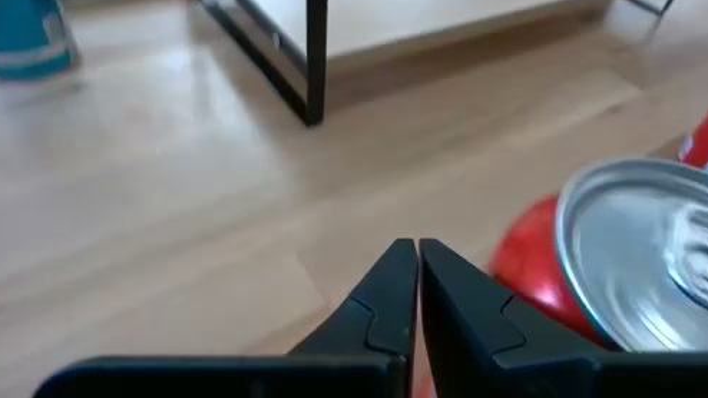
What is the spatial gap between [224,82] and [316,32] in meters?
0.09

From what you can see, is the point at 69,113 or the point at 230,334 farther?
the point at 69,113

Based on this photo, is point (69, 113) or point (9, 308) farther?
point (69, 113)

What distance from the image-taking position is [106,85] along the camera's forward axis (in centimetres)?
27.3

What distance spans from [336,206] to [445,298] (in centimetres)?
15.9

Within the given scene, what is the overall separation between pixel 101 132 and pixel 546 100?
0.916 ft

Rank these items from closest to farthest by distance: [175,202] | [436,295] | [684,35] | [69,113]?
[436,295] → [175,202] → [69,113] → [684,35]

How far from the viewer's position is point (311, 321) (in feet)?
0.64

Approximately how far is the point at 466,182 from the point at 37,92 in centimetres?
24.4

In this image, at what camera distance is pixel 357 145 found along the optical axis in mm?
266

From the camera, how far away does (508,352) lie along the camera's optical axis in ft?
0.19

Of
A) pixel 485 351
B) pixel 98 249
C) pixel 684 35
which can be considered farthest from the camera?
pixel 684 35

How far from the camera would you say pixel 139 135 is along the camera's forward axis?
0.824ft

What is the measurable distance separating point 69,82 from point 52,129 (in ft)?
0.13

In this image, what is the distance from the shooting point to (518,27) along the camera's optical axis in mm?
381

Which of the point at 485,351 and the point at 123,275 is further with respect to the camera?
the point at 123,275

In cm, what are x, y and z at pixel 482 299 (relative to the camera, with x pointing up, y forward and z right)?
(-1.6, 7.3, 2.0)

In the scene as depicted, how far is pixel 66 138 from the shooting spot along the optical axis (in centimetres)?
24.4

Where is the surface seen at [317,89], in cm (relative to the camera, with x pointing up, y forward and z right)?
(6.0, 25.3, -2.0)

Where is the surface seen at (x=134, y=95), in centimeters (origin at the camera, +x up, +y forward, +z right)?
(6.0, 27.0, -12.6)

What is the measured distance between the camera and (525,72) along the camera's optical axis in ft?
1.11

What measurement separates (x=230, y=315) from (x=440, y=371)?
0.419 feet

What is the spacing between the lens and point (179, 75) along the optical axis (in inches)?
11.33
